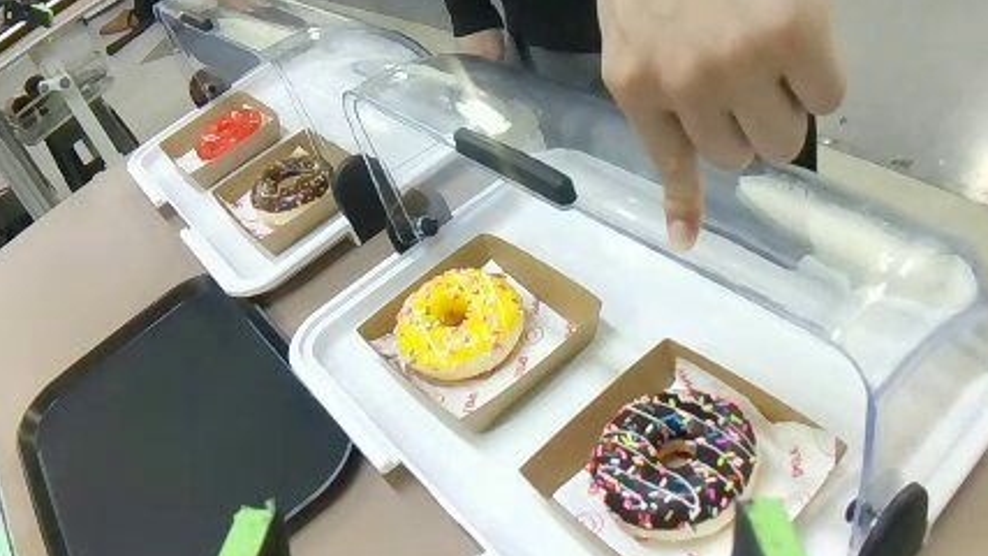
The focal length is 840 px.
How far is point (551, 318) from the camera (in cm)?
57.1
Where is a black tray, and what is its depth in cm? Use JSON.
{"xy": [123, 494], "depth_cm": 65.5}
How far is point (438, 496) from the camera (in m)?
0.51
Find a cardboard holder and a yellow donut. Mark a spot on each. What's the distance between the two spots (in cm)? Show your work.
Cardboard holder: pixel (540, 279), depth ≈ 58.7 cm
Yellow donut: pixel (459, 327), depth ≈ 56.9 cm
Gap in the image plane ≈ 6.5 cm
Depth gap = 58.7 − 56.9 = 1.8 cm
Distance = √(gap in the image plane² + depth gap²) = √(6.5² + 1.8²) = 6.7 cm
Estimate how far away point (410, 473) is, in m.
0.54
